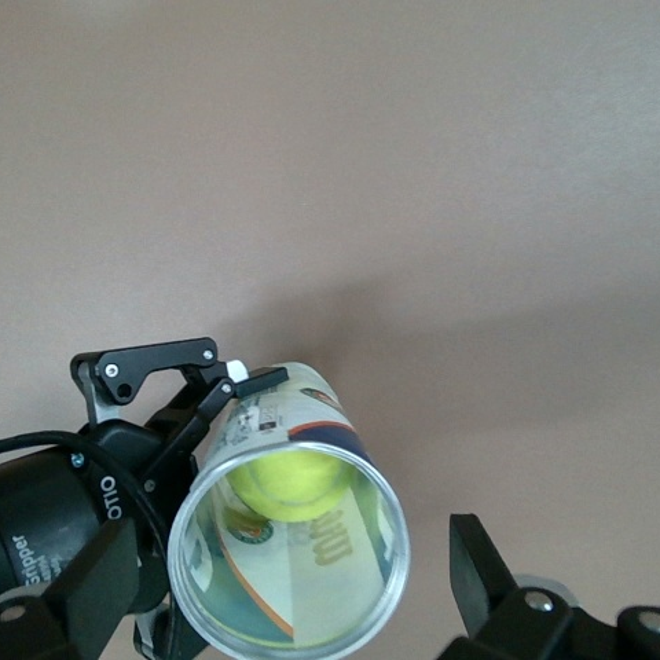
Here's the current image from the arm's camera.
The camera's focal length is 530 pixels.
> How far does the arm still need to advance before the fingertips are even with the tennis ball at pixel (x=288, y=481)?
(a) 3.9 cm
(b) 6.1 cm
(b) 6.1 cm
